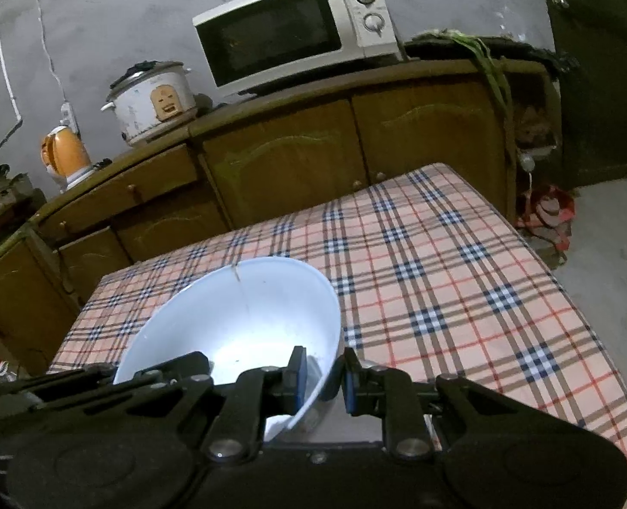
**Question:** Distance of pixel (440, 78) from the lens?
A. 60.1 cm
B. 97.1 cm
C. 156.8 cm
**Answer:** A.

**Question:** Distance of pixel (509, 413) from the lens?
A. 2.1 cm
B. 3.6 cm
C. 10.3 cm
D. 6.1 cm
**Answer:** D.

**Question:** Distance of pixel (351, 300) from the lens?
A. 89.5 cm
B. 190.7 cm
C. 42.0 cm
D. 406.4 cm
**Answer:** C.

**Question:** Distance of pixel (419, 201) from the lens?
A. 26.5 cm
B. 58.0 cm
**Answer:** B.

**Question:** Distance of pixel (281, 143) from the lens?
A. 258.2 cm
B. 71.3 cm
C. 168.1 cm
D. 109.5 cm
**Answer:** B.

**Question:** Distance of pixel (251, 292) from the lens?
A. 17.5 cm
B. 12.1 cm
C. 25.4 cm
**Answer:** A.

